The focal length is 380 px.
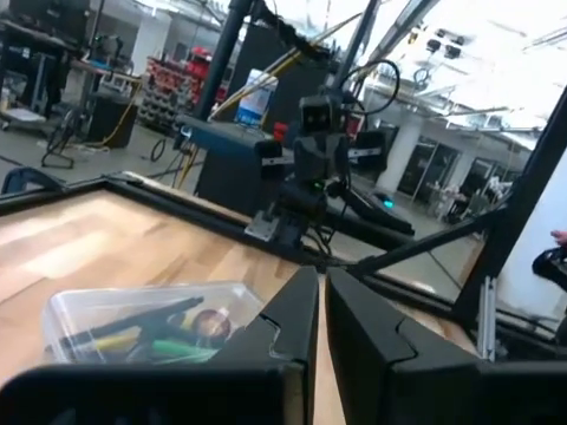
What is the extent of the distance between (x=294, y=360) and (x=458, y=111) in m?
5.28

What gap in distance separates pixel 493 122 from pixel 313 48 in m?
4.20

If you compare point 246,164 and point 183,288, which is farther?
point 246,164

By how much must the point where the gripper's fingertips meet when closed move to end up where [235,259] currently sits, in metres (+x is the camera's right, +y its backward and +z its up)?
(-0.092, -0.538, -0.059)

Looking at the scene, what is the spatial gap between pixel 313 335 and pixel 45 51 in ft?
16.70

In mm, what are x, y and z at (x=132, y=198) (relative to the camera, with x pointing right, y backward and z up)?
(-288, -732, 26)

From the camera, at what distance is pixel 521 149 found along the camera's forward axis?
4.44 metres

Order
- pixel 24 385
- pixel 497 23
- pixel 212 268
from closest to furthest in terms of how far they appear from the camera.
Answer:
1. pixel 24 385
2. pixel 212 268
3. pixel 497 23

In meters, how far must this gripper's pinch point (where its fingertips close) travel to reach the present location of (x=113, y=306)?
0.28

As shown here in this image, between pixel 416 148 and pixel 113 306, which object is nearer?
pixel 113 306

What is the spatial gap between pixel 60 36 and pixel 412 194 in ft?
14.35

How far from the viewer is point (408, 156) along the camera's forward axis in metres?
4.71

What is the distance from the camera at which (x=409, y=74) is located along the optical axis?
15.736ft

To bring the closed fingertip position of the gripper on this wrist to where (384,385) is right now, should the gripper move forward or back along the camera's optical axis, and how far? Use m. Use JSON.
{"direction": "back", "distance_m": 0.051}

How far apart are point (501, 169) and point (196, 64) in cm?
388.4

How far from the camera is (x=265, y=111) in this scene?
141.6cm

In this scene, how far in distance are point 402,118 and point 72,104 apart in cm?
379.7

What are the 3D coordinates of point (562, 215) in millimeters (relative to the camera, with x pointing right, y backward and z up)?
(2531, -3408, -27)

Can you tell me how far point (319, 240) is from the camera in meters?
0.83

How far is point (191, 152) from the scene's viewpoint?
1191 millimetres

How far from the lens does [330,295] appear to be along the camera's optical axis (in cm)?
9.2

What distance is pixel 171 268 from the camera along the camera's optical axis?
536mm

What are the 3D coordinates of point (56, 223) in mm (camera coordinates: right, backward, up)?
(-317, -533, -16)

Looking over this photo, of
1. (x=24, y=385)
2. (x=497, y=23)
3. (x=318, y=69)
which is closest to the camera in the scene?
(x=24, y=385)

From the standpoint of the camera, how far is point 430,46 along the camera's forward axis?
467.7 cm

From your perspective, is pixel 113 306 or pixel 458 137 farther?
pixel 458 137

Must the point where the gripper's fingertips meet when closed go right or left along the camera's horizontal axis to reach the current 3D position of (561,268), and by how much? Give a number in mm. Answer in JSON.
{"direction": "right", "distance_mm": 559}
